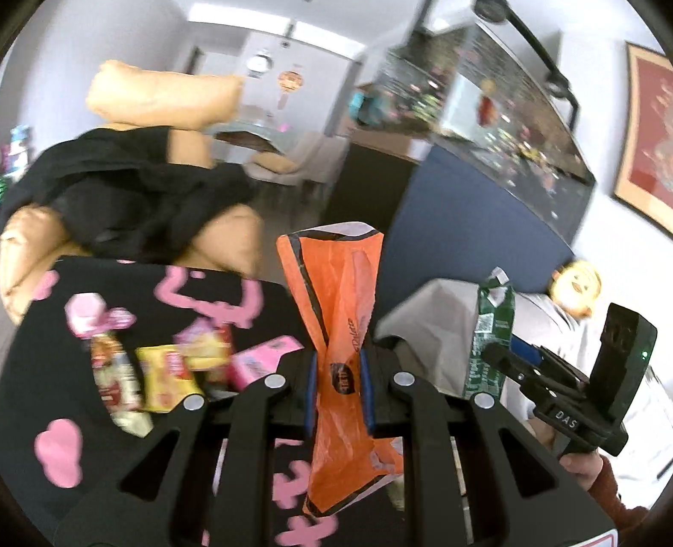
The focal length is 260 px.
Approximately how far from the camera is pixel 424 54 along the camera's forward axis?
46.2 centimetres

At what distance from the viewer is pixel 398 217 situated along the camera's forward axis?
489 mm

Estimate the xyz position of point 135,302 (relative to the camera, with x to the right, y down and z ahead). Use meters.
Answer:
(-0.341, 0.051, 0.346)

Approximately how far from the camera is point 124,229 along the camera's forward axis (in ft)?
1.471

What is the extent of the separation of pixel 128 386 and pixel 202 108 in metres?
0.940

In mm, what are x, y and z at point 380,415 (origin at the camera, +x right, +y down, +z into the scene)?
(13, 41, 68)

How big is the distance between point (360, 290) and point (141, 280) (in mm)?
464

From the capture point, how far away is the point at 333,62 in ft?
10.819

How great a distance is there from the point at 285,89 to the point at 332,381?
4.527 meters

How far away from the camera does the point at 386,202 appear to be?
536 mm

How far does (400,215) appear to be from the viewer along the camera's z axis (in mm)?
487

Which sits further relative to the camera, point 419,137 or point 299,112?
point 299,112

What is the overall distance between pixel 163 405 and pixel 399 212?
0.496m

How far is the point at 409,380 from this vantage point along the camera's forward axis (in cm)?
7.8

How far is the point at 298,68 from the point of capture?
3.244m

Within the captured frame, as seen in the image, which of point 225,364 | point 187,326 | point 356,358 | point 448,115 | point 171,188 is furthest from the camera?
point 171,188

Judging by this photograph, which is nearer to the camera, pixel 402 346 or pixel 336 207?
pixel 402 346

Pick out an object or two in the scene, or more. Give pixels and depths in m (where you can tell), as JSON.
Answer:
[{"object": "crumpled orange plastic bag", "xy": [338, 303], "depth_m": 0.103}, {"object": "yellow packet", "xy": [168, 376], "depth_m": 0.269}, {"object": "table", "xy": [35, 350]}, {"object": "pink box", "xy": [259, 363], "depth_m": 0.325}, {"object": "tan sofa", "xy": [163, 94], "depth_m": 0.619}, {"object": "black garment", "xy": [125, 201], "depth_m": 0.442}]
